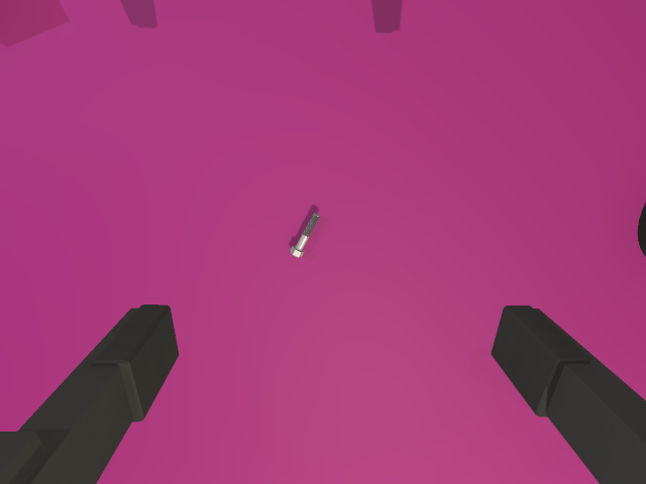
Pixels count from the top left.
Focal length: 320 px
<question>Robot, how far forward along the approach axis is the bolt near column 304, row 237 from your fingertips?</question>
<answer>11.2 cm</answer>
<question>Move the jaws to point at point column 27, row 415: how far each way?</question>
<answer>left by 24.2 cm, down by 16.4 cm</answer>
<question>What's the vertical misalignment between the gripper heading and point column 221, row 115, seen in the wrist cam?</question>
<answer>up by 6.4 cm</answer>
<question>Along the gripper's own up/down axis, how far is point column 449, row 47 from the gripper's pointing line?</question>
<answer>up by 9.9 cm</answer>
<question>Along the line the hand is pointing, how far ahead of the fingertips does point column 449, row 47 lie?</question>
<answer>12.1 cm</answer>
<question>After going 8 cm forward, am I still short of point column 27, row 415? Write 1 for yes and 0 for no.</question>
<answer>1</answer>
